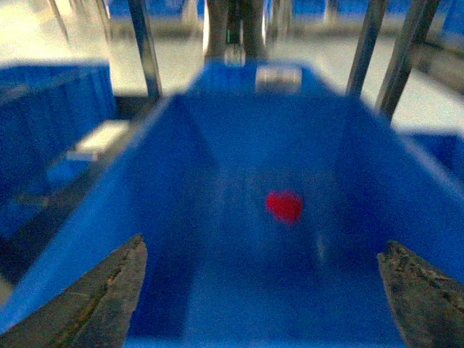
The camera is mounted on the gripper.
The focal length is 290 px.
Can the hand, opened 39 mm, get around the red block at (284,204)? No
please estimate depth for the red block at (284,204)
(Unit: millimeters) 484 mm
